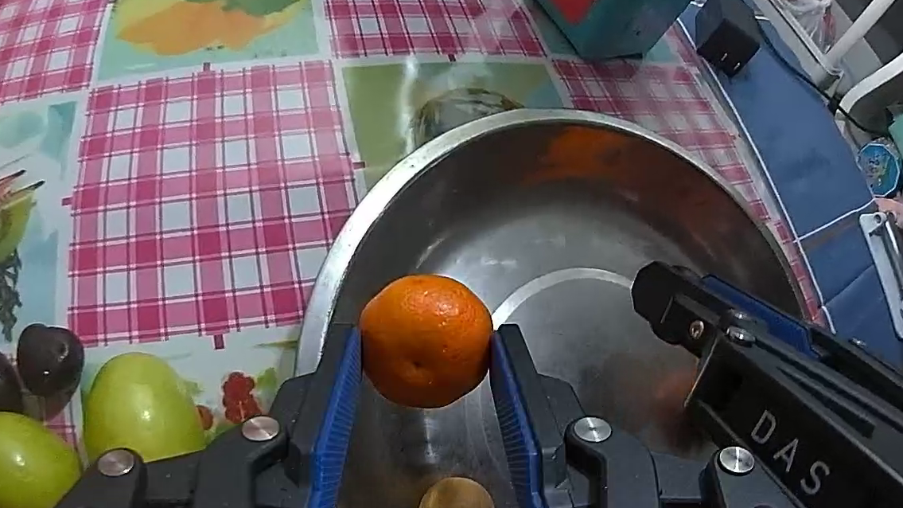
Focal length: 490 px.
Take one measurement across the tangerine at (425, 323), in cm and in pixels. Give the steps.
Real size ≈ 3.4 cm
Endpoints: (425, 275), (425, 408)
Size in the image = 408 − 275 = 133 px
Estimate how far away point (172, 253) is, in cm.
16.6
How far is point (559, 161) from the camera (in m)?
0.20
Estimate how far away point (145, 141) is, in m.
0.18
